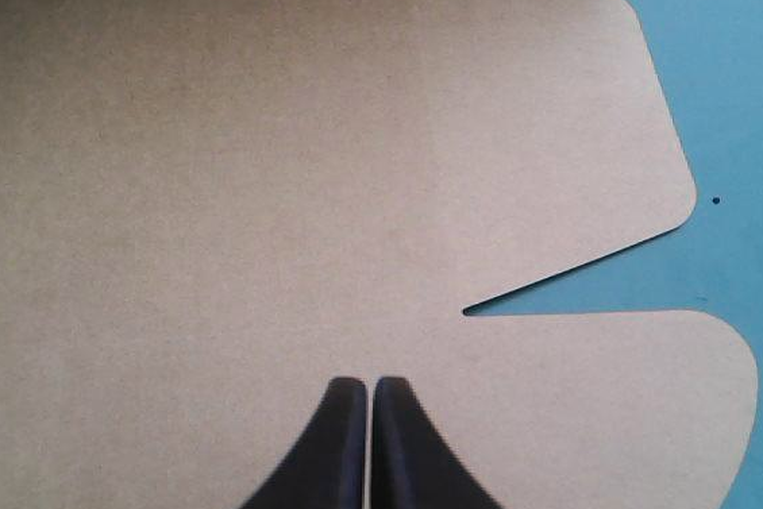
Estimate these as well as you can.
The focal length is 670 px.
Question: Relative to the gripper's current aim, how far over and up or down is the flat lid at [266, 159] in cm?
Answer: The horizontal and vertical correction to target the flat lid at [266, 159] is 3.9 cm to the left and 1.3 cm up.

Question: 38 cm forward along the gripper axis — would that still leave it short of the flat lid at [266, 159]? Answer yes or no.
Answer: No

